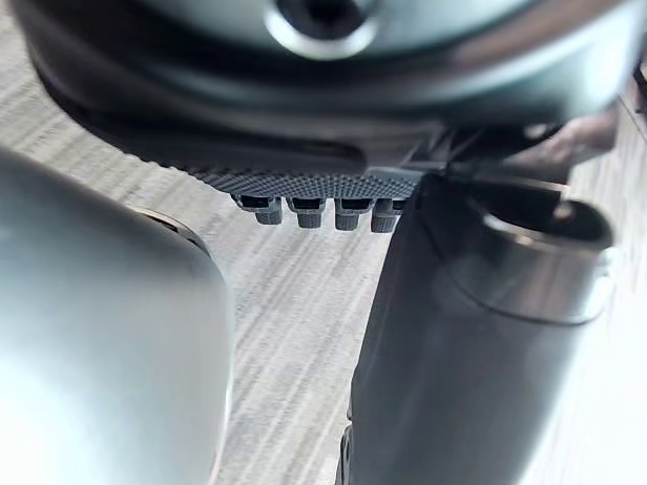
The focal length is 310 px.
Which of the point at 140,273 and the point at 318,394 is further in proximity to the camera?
the point at 318,394

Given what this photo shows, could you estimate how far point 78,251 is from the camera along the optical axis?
0.08 meters

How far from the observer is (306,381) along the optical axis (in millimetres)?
625

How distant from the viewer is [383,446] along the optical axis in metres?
0.07

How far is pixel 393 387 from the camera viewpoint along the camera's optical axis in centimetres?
6.5

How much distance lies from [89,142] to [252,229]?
29.0 centimetres

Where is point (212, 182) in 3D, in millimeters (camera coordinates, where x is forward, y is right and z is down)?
(81, -28, -15)

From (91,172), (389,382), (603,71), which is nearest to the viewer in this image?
(603,71)

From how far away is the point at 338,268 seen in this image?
0.70 meters

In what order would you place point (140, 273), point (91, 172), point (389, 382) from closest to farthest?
point (389, 382) < point (140, 273) < point (91, 172)

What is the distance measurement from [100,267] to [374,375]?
0.07m

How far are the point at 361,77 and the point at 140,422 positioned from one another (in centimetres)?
12.2

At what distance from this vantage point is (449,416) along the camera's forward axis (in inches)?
2.30

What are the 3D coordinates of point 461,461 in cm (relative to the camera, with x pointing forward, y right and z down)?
(5.8, 2.7, 4.3)

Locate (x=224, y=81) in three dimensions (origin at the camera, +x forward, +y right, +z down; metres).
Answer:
(0.051, -0.015, -0.025)

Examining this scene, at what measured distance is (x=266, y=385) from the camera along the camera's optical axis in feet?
1.93

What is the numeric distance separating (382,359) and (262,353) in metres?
0.58

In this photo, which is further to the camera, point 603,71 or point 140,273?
point 140,273

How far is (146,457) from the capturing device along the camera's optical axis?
107mm

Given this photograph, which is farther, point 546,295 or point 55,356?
point 55,356

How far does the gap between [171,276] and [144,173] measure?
0.53 meters

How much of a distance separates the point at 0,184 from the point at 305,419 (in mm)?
658

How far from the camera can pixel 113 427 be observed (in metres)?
0.09
